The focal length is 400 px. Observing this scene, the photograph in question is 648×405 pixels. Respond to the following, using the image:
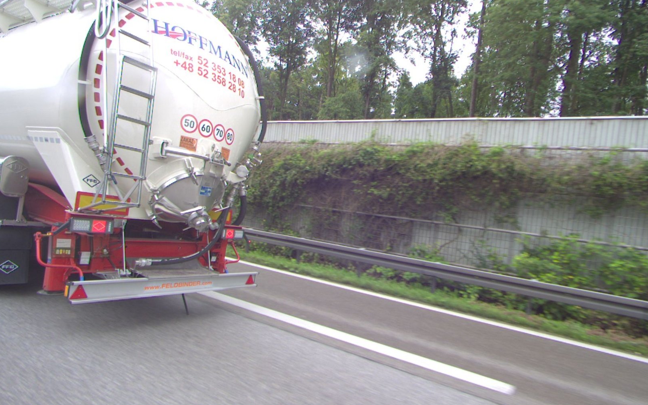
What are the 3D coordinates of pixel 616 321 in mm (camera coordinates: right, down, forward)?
(5935, 2311, 7630)

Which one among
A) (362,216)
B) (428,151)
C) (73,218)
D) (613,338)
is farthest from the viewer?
(362,216)

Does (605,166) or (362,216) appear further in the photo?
(362,216)

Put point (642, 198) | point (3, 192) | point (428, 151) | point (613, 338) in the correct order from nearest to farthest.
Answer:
point (3, 192) < point (613, 338) < point (642, 198) < point (428, 151)

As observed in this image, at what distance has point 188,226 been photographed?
14.5 ft

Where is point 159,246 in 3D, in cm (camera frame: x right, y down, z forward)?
(-247, 65, 612)

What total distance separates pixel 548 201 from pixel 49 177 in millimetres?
9449

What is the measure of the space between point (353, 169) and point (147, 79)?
8.68 m

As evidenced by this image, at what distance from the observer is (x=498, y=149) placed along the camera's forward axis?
9.35 m

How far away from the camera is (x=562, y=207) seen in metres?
9.12

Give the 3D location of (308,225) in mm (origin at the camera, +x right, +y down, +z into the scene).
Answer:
(-519, 761, 13406)

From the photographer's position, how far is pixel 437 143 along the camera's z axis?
10.6m

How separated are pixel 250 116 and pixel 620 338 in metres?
6.97

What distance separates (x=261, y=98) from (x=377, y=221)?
26.3ft

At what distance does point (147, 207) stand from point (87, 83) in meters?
1.18

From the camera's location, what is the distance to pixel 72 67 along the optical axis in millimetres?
3915

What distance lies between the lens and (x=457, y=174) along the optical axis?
9.93 meters

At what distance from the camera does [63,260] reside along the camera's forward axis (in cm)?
474

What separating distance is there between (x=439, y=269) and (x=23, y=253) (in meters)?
7.06

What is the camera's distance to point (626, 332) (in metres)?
7.62

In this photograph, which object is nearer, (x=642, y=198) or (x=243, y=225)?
(x=243, y=225)

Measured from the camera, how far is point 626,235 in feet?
26.9

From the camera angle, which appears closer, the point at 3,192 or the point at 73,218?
the point at 73,218
